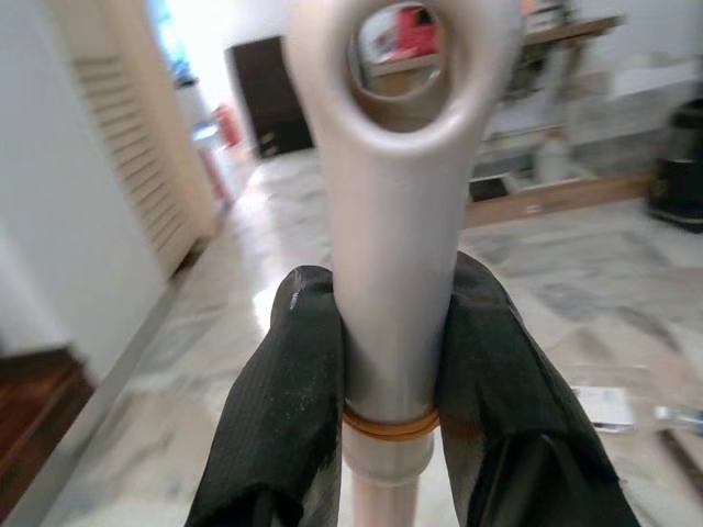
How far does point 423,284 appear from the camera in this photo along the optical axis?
0.07 meters

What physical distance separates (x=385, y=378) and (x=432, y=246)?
0.03 metres

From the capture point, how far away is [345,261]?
0.07 meters

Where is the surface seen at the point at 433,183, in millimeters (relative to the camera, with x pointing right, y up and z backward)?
(11, 11, -65)

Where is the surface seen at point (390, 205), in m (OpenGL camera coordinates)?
(0.005, 0.008, -0.064)

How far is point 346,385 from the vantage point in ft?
0.27

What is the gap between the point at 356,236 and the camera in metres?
0.07

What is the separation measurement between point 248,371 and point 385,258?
0.03 m

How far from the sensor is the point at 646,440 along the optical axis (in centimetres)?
90.4

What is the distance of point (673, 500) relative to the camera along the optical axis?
819mm

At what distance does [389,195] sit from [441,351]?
0.117 feet

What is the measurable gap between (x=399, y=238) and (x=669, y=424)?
1114 mm

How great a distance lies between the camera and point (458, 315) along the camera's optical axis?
78mm

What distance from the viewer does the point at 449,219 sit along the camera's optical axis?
0.07 meters

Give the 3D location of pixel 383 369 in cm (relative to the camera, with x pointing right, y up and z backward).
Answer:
(0.5, -1.9, -8.0)

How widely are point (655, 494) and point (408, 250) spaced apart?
3.399 feet

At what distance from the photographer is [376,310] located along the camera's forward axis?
0.07 meters

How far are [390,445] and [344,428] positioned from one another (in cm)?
1.3
